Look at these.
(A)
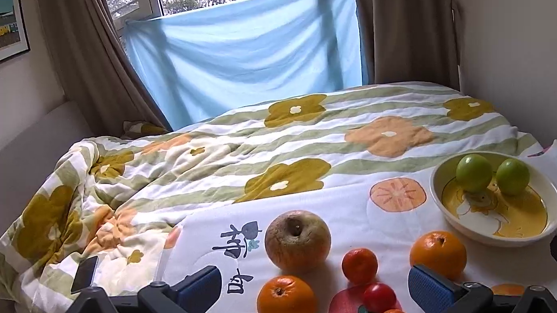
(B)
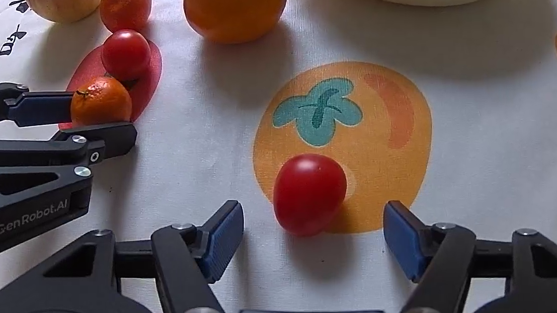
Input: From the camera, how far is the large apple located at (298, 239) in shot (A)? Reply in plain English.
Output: The depth of the large apple located at (298, 239) in shot (A) is 12.2 inches.
